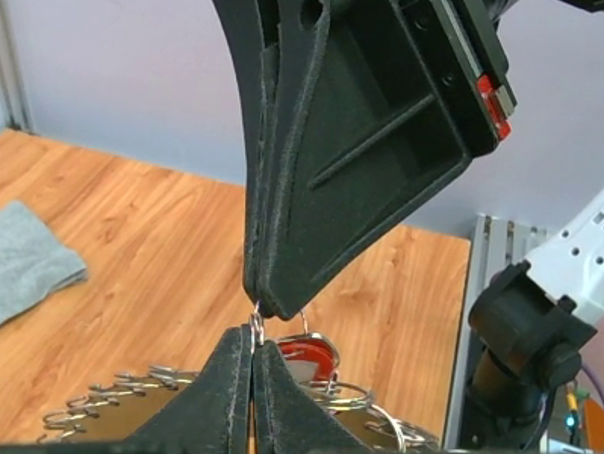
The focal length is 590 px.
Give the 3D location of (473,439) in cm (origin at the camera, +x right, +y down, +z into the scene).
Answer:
(15.4, 19.2, 53.2)

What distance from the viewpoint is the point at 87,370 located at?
55.0cm

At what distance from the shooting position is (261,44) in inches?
7.03

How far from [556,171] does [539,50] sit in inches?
6.17

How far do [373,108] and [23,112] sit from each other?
90.5cm

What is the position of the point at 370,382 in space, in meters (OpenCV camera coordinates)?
(0.066, 0.153, 0.578)

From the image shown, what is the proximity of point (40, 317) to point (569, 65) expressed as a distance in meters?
0.646

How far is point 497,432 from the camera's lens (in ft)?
1.762

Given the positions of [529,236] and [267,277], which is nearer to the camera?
[267,277]

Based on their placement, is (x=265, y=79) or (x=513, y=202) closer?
(x=265, y=79)

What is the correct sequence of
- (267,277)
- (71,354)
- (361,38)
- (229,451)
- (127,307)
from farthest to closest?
(127,307) > (71,354) > (361,38) > (267,277) > (229,451)

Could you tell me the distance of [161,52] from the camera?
820 millimetres

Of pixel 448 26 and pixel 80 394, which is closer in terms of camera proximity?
pixel 448 26

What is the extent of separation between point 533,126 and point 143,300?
0.510 metres

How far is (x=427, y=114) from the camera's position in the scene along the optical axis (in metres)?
0.179

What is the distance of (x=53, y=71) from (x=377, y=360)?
0.651 metres

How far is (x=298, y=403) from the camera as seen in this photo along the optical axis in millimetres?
96

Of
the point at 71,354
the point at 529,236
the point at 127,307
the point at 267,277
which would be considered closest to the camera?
the point at 267,277

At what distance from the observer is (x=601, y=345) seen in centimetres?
65.3

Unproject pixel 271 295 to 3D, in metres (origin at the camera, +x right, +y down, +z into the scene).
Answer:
(-0.008, 0.018, 0.153)

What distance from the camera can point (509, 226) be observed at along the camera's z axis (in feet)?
2.677

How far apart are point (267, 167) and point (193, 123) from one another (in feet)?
2.407

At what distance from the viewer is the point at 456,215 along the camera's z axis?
84.5cm
